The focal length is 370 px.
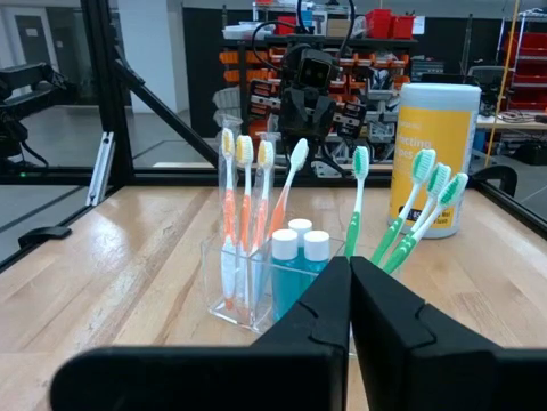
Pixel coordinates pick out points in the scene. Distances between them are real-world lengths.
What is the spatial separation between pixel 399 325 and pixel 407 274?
39.7 cm

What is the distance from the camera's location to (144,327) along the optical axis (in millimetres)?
359

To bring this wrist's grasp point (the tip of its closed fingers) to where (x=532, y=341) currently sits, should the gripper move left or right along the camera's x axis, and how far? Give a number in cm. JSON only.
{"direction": "right", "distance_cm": 21.9}

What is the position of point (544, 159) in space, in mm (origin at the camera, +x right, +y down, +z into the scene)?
(2766, -473, 3474)

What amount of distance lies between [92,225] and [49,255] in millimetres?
90

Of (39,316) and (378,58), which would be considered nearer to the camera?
(39,316)

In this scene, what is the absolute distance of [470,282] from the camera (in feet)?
1.337

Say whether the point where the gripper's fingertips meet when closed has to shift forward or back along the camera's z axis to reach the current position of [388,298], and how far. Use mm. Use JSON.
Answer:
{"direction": "back", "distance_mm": 33}

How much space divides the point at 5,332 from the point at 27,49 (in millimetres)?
5424

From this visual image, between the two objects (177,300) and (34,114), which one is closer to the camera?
(177,300)

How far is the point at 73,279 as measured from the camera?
44.3cm

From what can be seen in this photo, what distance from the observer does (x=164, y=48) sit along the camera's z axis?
4831mm

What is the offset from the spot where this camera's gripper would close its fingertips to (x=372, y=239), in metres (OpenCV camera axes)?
(0.121, 0.029, 0.409)

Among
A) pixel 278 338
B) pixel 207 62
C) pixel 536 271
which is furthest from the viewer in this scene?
pixel 207 62

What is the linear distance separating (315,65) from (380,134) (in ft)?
5.825

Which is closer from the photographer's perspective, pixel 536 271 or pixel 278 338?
pixel 278 338

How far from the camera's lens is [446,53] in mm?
4256

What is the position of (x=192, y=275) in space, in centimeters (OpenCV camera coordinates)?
(-9.3, 8.2, 44.1)

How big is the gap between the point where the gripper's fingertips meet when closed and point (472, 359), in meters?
0.070

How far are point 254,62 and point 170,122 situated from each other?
1.971 meters

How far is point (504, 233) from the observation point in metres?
0.518

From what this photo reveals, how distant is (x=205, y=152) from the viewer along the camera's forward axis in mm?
734

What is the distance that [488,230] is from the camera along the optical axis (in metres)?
0.532

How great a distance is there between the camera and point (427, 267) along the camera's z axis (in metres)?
0.440

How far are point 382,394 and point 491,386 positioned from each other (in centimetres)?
4.1

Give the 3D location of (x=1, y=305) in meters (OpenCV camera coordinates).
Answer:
(-0.275, 0.102, 0.401)

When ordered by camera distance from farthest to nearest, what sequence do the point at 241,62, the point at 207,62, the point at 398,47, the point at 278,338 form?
the point at 207,62 > the point at 241,62 > the point at 398,47 > the point at 278,338
